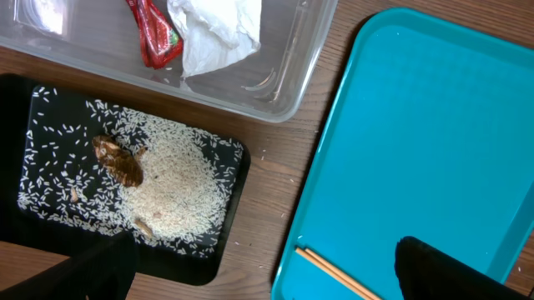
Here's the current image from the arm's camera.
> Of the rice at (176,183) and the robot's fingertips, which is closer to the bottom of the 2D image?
The robot's fingertips.
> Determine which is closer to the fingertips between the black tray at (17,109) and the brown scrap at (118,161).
The brown scrap.
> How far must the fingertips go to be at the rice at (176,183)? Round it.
~26 cm.
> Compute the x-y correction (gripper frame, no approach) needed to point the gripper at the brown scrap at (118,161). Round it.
Left by 17 cm, down by 7 cm.
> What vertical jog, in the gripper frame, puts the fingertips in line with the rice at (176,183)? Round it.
Down by 11 cm.
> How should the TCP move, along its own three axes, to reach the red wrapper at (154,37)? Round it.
Left by 11 cm, up by 5 cm, forward by 22 cm.
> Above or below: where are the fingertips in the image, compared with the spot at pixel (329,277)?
Above.
